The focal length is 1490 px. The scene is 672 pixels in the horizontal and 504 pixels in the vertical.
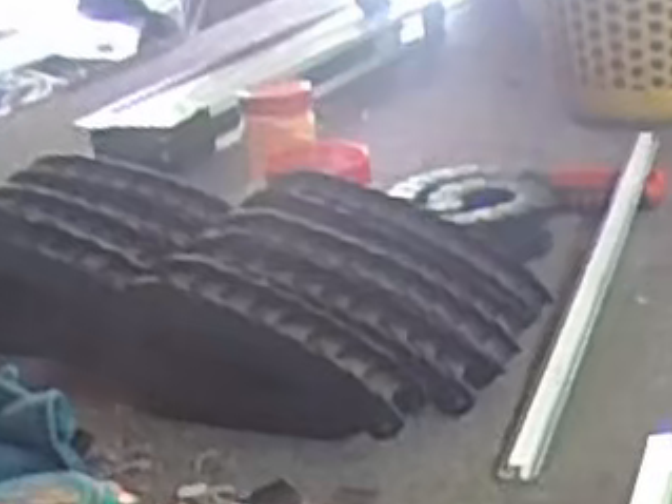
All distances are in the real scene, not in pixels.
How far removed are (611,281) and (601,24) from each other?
352 mm

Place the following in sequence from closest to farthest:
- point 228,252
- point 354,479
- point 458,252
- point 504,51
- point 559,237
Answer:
point 354,479, point 228,252, point 458,252, point 559,237, point 504,51

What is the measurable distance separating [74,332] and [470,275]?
0.641 ft

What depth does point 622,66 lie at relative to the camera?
3.729 feet

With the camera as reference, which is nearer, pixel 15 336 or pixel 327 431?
pixel 327 431

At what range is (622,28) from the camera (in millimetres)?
1090

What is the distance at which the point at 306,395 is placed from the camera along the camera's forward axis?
0.655m

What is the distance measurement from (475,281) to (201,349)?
0.492ft

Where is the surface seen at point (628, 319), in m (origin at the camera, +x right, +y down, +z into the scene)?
(0.147, 0.034, 0.742)

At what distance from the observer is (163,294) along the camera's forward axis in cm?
66.5

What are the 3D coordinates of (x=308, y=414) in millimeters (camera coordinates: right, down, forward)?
(-12, 72, 659)

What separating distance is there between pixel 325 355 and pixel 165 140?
36.8cm

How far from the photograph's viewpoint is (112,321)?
69.9 centimetres

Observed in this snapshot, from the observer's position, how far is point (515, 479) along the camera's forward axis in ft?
2.006

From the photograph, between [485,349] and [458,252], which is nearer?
[485,349]

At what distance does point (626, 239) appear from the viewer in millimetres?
836

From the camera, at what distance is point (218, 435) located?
2.164 feet

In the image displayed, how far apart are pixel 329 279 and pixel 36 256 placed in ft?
0.477

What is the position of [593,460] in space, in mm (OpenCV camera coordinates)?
(109, 88, 625)

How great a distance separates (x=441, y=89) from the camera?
1.259 meters

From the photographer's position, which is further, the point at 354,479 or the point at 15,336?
the point at 15,336

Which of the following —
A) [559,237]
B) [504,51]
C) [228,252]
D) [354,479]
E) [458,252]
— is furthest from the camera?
[504,51]

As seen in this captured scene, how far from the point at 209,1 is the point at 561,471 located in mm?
821
